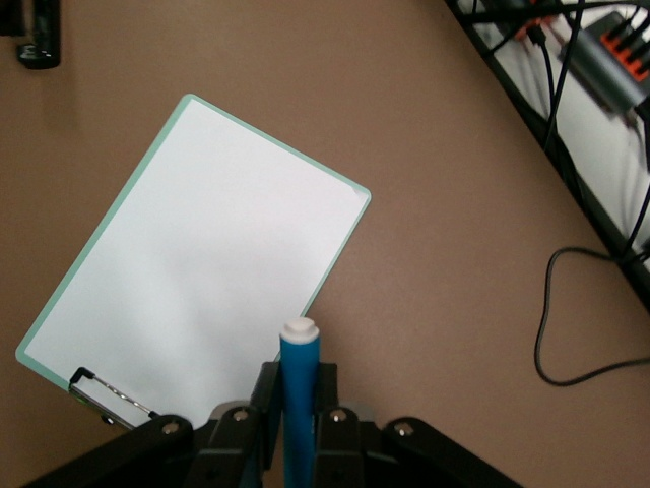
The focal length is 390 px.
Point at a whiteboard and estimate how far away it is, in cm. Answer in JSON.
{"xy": [219, 241], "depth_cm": 38.4}
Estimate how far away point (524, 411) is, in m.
0.36
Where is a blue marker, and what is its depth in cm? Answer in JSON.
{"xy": [299, 336], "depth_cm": 14.8}
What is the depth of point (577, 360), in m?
0.37
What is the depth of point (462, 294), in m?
0.38
